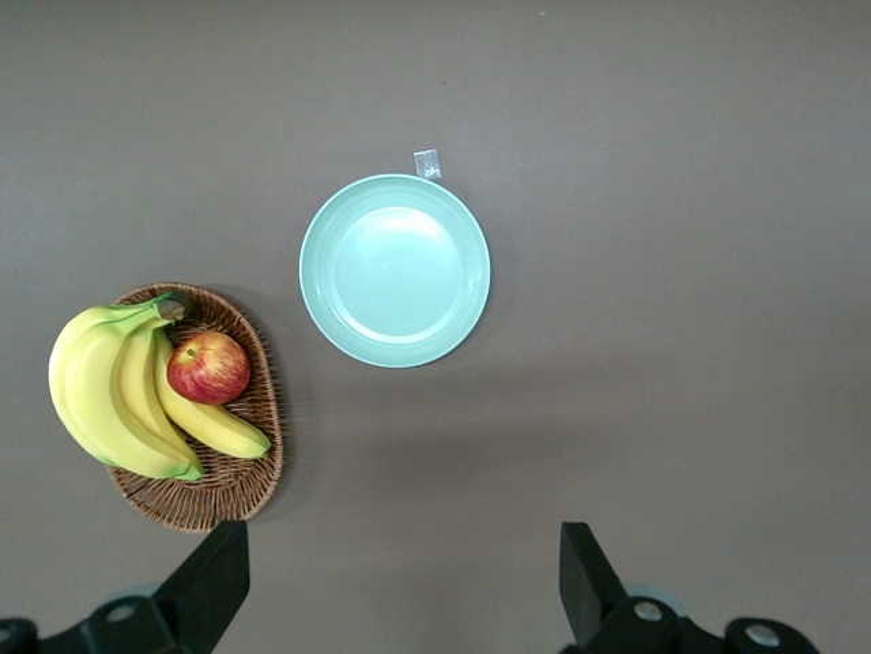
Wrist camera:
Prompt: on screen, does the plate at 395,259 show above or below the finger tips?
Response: Above.

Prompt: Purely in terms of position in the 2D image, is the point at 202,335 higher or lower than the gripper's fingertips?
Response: Higher.

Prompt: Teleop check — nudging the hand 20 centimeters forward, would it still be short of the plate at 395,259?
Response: Yes.

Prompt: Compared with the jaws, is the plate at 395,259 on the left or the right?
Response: left

